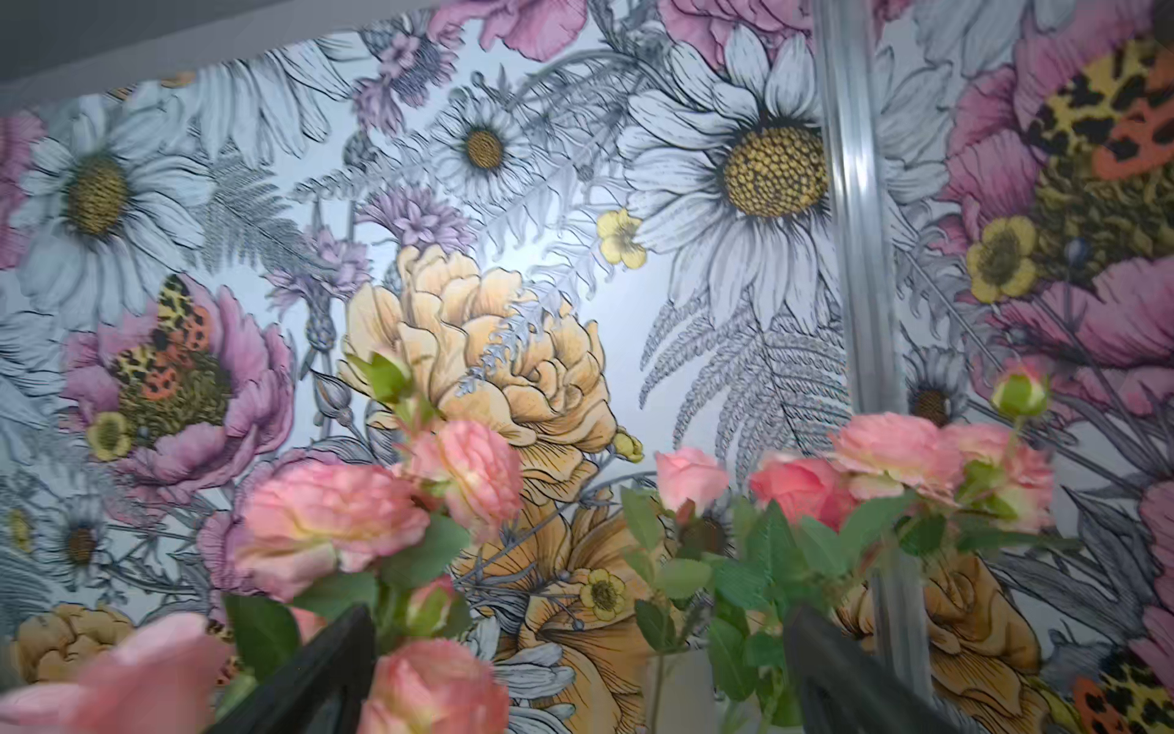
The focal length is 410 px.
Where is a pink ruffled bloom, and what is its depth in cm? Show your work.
Location: (804, 485)
Opposite edges: (786, 516), (823, 459)
Size in the image = √((823 − 786)² + (516 − 459)²) = 68 px
True size ≈ 4.6 cm
Depth = focal length × true size ÷ size in the image = 410 × 4.6 ÷ 68 = 27.7 cm
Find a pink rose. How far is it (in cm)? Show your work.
Location: (328, 518)
Opposite edges: (300, 465), (344, 570)
Size in the image = √((344 − 300)² + (570 − 465)²) = 114 px
True size ≈ 4.6 cm
Depth = focal length × true size ÷ size in the image = 410 × 4.6 ÷ 114 = 16.5 cm
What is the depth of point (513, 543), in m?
0.527
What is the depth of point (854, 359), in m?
0.470
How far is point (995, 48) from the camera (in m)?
0.310
